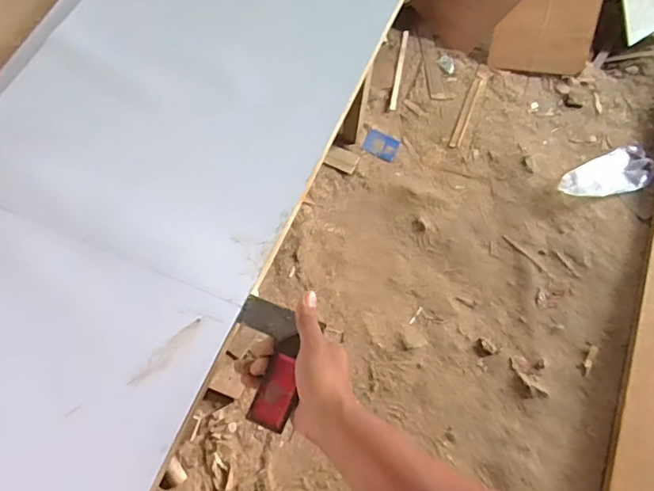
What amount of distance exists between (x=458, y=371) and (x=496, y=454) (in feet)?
0.79

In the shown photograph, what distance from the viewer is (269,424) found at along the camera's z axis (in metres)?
0.52

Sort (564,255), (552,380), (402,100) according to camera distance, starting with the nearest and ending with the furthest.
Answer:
1. (552,380)
2. (564,255)
3. (402,100)

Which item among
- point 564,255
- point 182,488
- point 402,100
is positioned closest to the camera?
point 182,488

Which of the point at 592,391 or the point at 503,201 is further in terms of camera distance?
the point at 503,201

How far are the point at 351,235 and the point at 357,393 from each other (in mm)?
498

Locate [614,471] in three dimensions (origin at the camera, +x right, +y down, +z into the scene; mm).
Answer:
(748, 588, 1300)

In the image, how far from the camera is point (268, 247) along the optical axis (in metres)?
0.61

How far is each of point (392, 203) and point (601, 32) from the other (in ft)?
3.91

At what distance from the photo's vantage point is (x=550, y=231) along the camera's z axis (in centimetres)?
165.5

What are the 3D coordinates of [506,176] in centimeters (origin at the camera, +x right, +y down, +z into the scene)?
(62.1, -23.7, 173.1)

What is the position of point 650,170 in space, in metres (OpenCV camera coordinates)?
(1.120, -0.259, 1.731)

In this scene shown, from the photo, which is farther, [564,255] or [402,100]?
[402,100]

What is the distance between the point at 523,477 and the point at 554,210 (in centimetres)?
85.6

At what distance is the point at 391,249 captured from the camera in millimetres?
1639

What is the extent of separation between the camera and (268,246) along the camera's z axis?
0.61 metres

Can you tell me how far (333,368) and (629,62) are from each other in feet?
6.90

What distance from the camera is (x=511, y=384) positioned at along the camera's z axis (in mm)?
1455

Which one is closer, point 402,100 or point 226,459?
point 226,459

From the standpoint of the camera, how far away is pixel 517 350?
1485mm

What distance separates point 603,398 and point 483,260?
515 millimetres

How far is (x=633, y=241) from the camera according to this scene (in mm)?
1615

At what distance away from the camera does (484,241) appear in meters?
1.65
